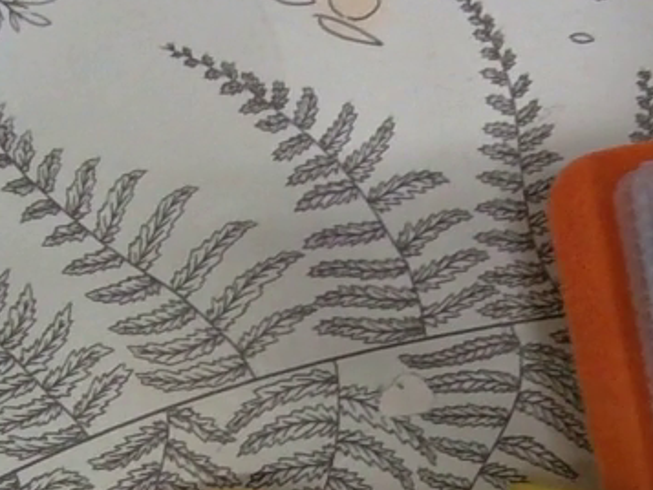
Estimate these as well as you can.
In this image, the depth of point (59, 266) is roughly 104 millimeters.
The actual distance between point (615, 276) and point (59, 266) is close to 76 millimeters.
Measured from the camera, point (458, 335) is 98 millimeters away.
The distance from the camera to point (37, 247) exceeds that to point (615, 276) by 22 millimeters.
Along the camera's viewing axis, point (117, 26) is 108 millimeters out.
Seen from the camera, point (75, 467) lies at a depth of 101 millimeters.
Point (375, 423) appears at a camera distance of 98 millimeters.
